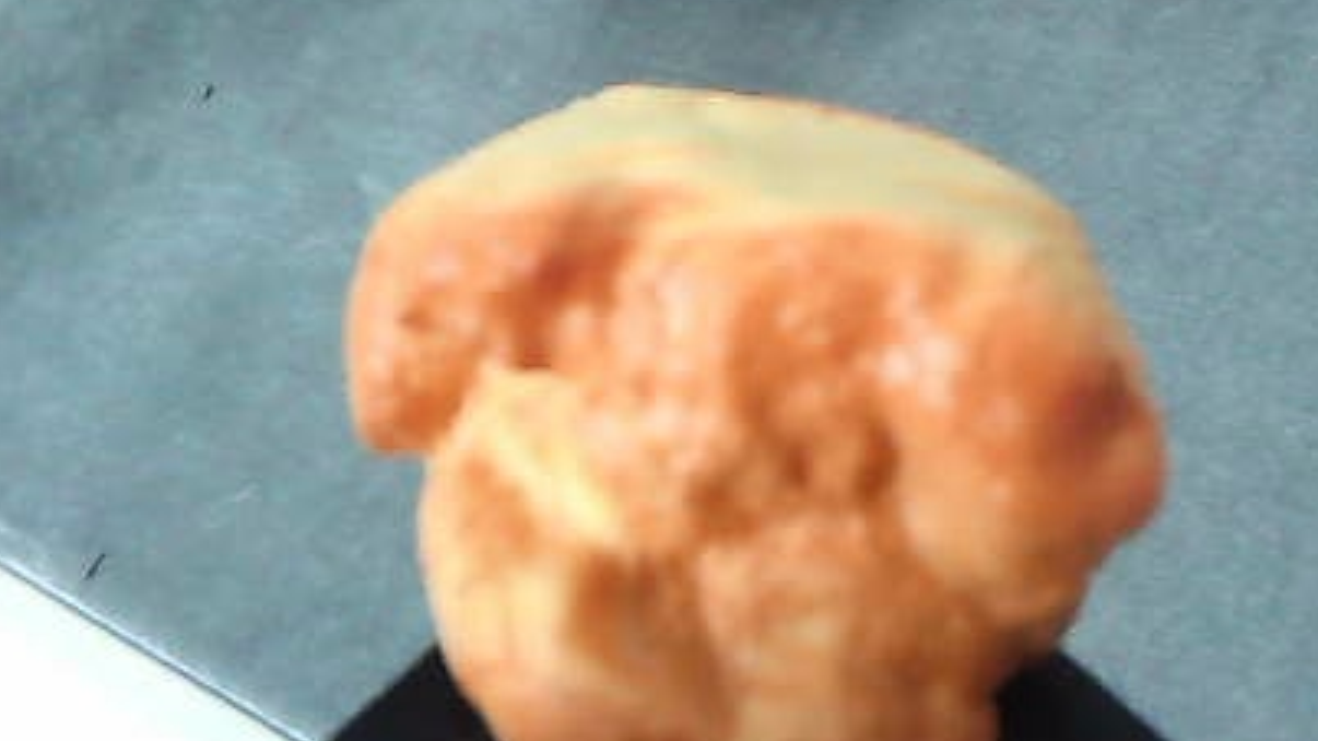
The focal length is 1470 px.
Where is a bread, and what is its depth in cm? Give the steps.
Pixel: (758, 473)
Opposite edges: (357, 268), (1051, 645)
Span in the image = sqrt((1051 - 357)^2 + (645 - 268)^2) = 790 px
Real span: about 4.5 cm
Depth = focal length * real span / span in the image = 1470 * 4.5 / 790 = 8.4 cm
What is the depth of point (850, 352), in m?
0.080
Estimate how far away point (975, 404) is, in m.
0.078
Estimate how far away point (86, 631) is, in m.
0.421
